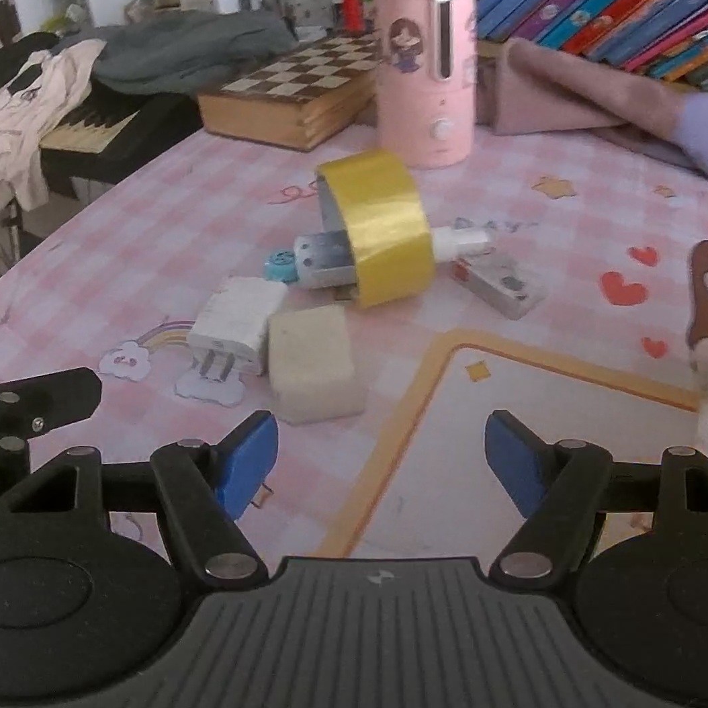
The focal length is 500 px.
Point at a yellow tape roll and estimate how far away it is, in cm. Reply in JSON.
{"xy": [373, 191], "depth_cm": 26.3}
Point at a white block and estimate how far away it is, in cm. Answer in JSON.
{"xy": [310, 358], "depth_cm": 24.6}
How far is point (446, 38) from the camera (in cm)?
34.5
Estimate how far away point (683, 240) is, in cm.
34.6
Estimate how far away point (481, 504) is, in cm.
21.4
